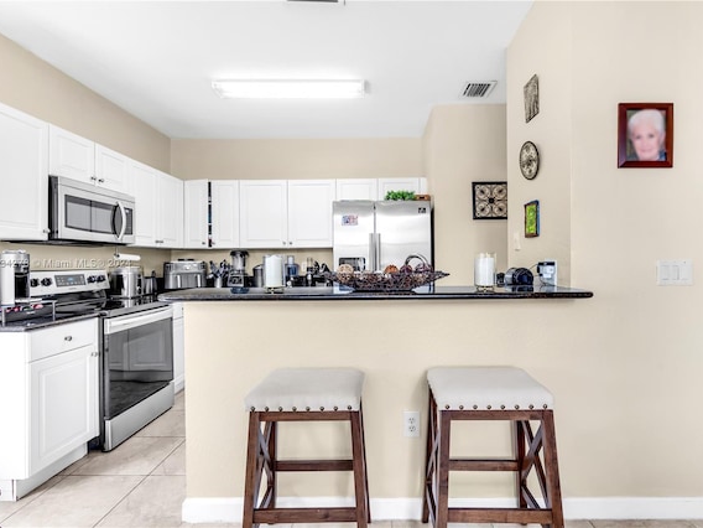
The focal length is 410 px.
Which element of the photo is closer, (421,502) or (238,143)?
(421,502)

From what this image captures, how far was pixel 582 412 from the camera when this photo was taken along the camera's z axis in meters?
1.87

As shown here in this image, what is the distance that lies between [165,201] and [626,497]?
4.35 metres

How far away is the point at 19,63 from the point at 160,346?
219cm

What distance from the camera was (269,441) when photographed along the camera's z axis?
72.3 inches

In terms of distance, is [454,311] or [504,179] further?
[504,179]

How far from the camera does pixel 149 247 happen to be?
4217mm

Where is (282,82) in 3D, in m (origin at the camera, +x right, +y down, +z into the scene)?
(-0.55, -1.47, 3.36)

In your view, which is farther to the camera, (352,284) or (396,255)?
(396,255)

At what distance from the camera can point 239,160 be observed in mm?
4969

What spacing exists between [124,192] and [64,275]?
861 millimetres

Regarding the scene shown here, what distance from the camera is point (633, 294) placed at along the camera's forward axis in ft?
6.18

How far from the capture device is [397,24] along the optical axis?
2.57 metres

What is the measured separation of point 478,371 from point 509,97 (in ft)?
6.53

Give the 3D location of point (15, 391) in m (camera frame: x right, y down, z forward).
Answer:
(-1.68, 0.64, 2.13)

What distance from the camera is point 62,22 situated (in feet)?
8.60

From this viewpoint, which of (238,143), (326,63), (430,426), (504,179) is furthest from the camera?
(238,143)

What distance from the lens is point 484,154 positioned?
3.89 meters

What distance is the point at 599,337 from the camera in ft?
6.15

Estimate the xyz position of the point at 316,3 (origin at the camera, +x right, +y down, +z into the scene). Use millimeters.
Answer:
(-199, -1490, 2357)

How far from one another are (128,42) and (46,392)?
2242 millimetres

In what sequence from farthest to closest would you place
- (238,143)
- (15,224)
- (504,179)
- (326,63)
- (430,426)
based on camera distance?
1. (238,143)
2. (504,179)
3. (326,63)
4. (15,224)
5. (430,426)

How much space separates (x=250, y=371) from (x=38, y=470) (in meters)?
1.29
